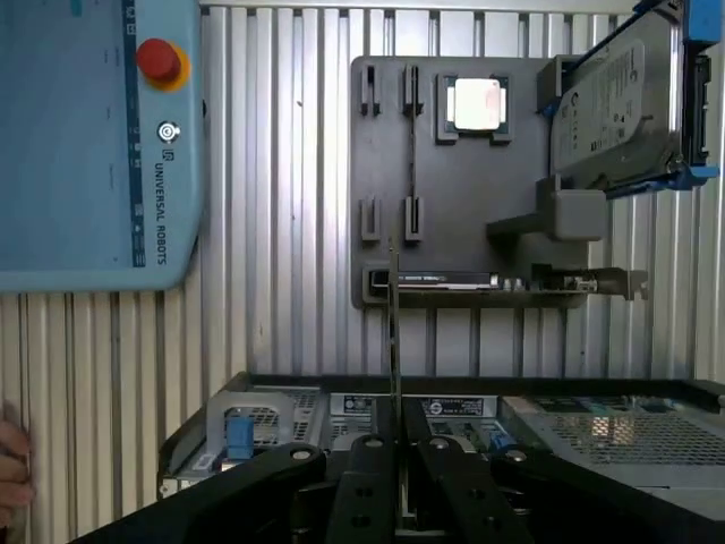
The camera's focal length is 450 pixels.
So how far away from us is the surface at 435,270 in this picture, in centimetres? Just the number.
38.4

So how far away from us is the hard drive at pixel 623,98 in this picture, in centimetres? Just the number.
28.0

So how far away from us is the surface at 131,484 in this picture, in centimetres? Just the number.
39.2

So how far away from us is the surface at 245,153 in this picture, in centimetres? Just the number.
38.9

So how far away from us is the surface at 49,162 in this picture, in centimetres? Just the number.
35.1

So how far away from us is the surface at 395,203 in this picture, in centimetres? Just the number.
38.3

